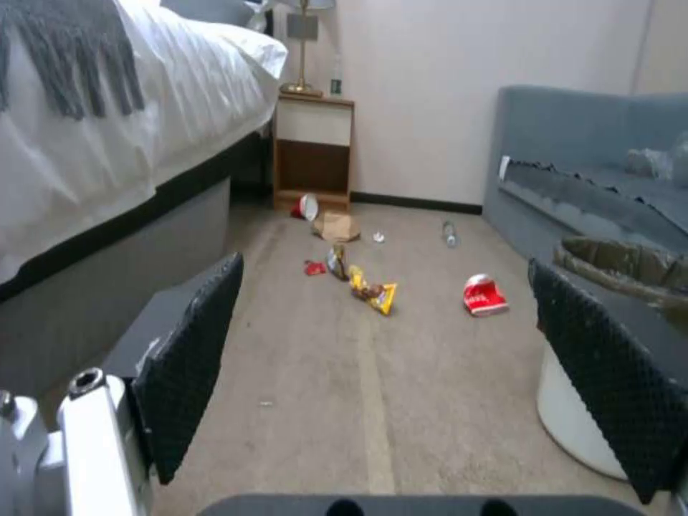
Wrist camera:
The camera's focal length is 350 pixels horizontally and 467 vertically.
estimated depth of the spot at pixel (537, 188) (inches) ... 53.2
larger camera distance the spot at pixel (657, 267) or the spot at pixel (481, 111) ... spot at pixel (481, 111)
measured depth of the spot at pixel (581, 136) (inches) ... 68.4
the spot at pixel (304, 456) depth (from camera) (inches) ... 20.8
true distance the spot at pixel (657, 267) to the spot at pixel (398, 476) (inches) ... 22.1
